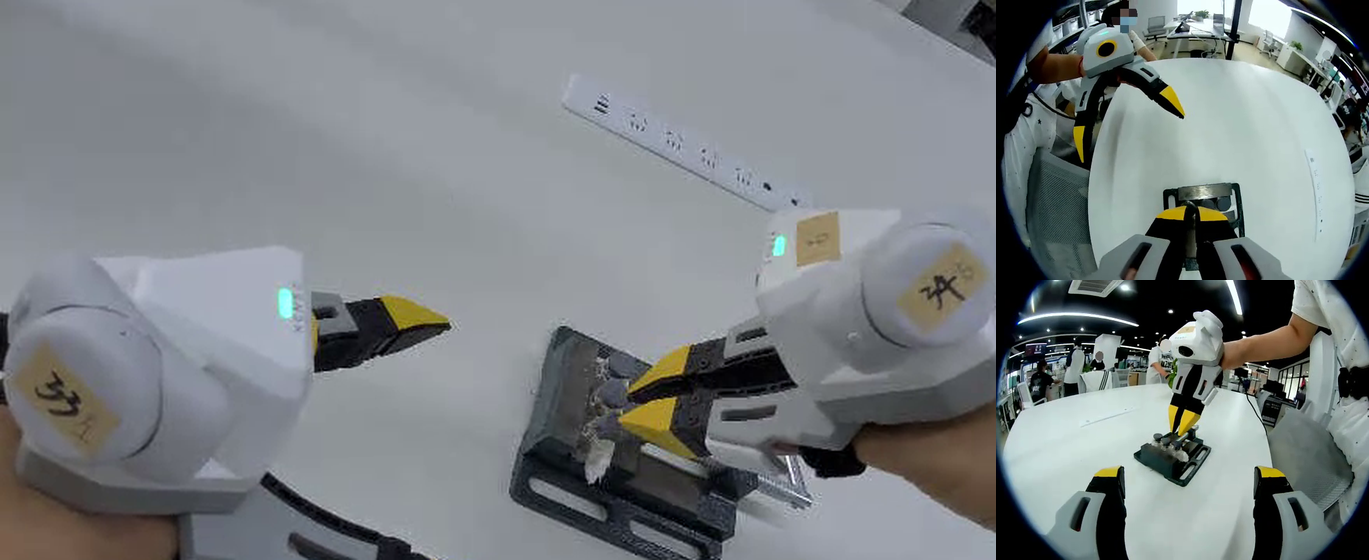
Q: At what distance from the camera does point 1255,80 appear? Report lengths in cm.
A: 37.8 centimetres
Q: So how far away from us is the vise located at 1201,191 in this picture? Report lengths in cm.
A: 16.9 centimetres
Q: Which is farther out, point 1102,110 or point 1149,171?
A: point 1102,110
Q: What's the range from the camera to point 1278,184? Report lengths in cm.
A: 21.2 centimetres
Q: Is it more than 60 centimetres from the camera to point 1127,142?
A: no
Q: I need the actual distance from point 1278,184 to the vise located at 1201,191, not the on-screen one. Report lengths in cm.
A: 18.8 centimetres
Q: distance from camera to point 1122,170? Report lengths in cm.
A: 22.8 centimetres
